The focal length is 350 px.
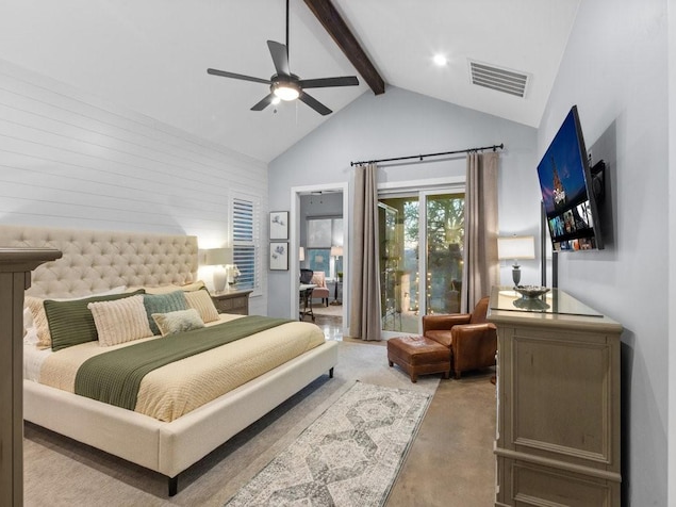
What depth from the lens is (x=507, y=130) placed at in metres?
4.43

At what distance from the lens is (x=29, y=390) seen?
242 centimetres

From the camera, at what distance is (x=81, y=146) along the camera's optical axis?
11.1 ft

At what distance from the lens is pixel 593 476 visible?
4.89ft

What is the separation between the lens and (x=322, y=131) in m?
5.61

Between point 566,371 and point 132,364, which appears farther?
point 132,364

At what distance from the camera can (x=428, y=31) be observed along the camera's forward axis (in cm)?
321

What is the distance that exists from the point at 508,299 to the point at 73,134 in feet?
13.3

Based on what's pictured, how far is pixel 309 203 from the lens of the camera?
30.1 feet

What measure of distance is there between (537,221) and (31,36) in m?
5.18

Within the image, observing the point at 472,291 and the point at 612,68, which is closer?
the point at 612,68

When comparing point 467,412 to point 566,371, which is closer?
point 566,371

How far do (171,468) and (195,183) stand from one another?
11.8ft

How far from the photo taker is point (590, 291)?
206cm

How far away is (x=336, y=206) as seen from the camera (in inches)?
347

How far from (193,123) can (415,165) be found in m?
3.01

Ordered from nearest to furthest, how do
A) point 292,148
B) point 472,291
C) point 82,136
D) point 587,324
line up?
point 587,324 < point 82,136 < point 472,291 < point 292,148

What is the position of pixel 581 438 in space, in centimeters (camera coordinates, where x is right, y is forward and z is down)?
(106, 152, 80)

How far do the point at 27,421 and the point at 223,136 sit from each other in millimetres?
3747

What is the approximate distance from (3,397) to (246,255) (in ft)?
16.4

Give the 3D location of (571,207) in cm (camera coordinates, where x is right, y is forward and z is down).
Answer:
(131, 196, -26)

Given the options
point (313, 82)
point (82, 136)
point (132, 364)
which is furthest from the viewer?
point (82, 136)

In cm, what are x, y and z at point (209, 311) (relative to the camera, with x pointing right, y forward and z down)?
(-135, 368, 61)
